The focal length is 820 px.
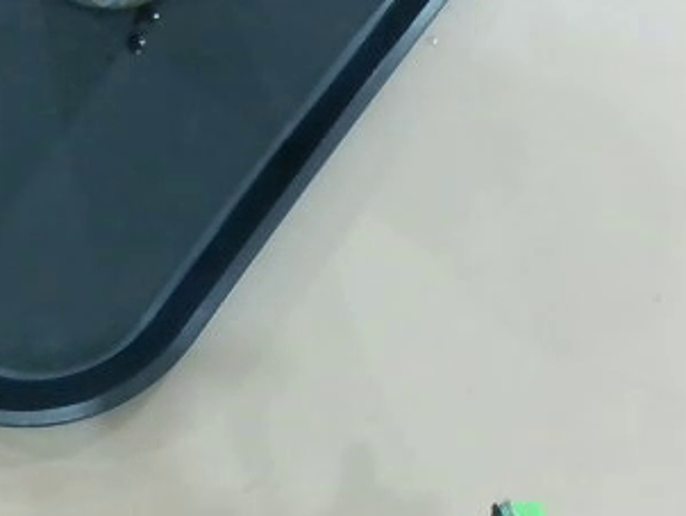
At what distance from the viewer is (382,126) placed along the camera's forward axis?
0.277 m

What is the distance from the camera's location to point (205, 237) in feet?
0.808

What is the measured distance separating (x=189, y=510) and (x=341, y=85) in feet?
0.470

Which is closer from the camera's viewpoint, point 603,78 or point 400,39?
point 400,39

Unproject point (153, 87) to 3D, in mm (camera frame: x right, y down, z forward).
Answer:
(-59, -55, 252)

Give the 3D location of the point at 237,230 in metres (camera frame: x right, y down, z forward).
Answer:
(-0.032, -0.008, 0.247)

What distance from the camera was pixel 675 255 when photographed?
0.973 feet

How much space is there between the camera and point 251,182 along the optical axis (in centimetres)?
25.4

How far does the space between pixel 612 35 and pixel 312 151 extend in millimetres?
143

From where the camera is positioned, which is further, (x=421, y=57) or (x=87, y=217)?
(x=421, y=57)

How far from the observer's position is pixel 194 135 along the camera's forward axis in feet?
0.829

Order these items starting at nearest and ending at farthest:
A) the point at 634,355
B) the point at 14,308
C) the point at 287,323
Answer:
the point at 14,308, the point at 287,323, the point at 634,355

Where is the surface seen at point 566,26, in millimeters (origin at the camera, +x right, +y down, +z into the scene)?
(88, -92, 308)

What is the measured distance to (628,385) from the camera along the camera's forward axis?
10.96 inches

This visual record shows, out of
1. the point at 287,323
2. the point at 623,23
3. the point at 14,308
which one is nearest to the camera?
the point at 14,308

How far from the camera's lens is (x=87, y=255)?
236mm

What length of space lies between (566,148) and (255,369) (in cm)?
14.0

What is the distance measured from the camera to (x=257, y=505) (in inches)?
9.34

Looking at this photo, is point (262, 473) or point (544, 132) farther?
point (544, 132)

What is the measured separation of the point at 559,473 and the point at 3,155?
20.7cm

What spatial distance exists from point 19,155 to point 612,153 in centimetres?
20.9

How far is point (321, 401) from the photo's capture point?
250mm

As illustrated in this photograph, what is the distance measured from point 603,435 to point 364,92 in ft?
0.463
